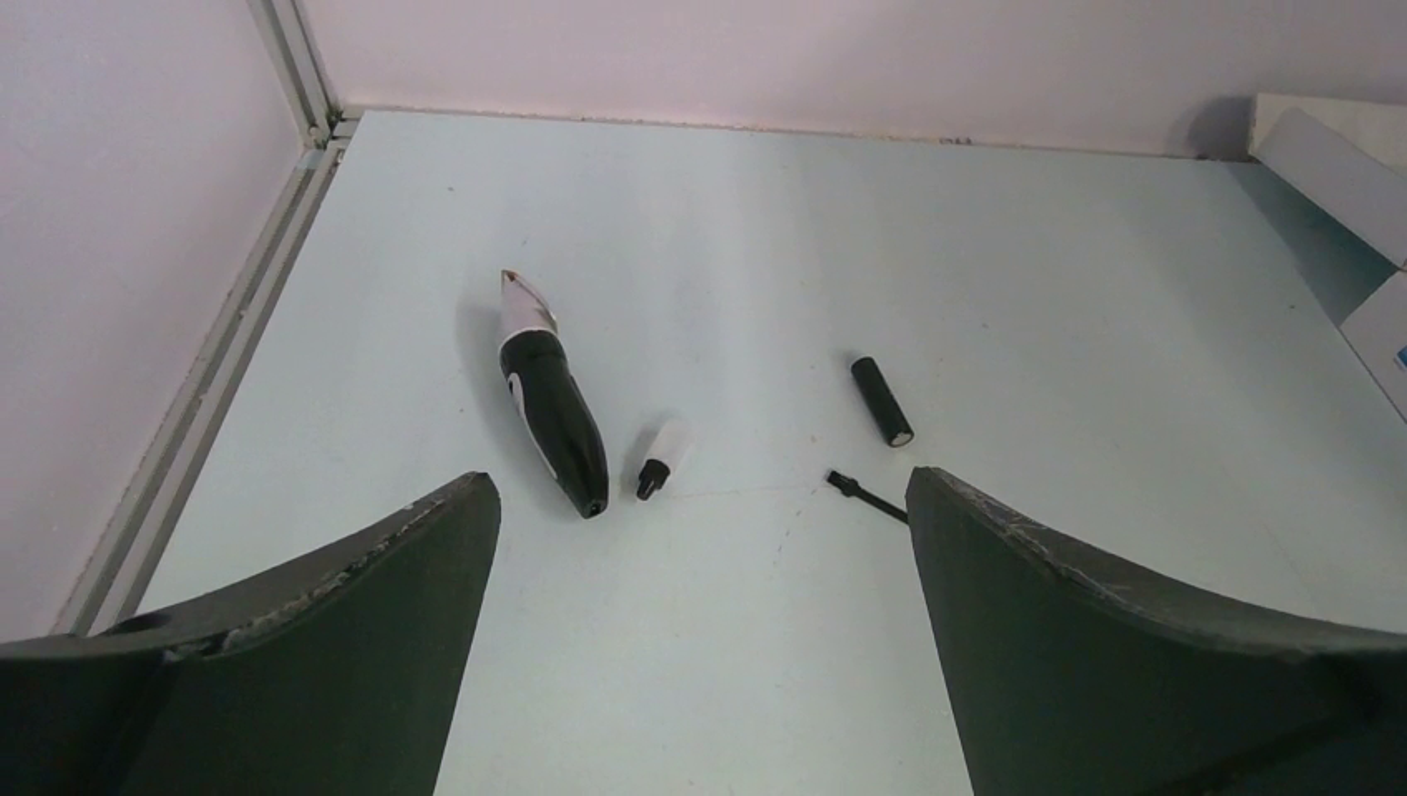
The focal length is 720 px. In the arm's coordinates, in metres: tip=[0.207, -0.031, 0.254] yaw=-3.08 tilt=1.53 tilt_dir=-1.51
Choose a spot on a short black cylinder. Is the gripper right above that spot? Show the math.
Short black cylinder: at (886, 413)
Where the gripper would land: (667, 755)
Error right in the picture: about 0.138 m
Error up in the picture: about 0.206 m
Picture right, in the arm's axes = (cos(yaw), sin(yaw)) = (cos(-3.08), sin(-3.08)) = (-0.998, -0.062)
Picture up, in the arm's axes = (-sin(yaw), cos(yaw)) = (0.062, -0.998)
Move = error right * picture right + error up * picture up = 0.138 * (-0.998, -0.062) + 0.206 * (0.062, -0.998) = (-0.125, -0.214) m
New position = tip + move = (0.207, -0.031) + (-0.125, -0.214) = (0.082, -0.245) m
Length of the move = sqrt((-0.125)^2 + (-0.214)^2) = 0.248 m
Lined up (within 0.02 m)? 0.248 >= 0.02, so no
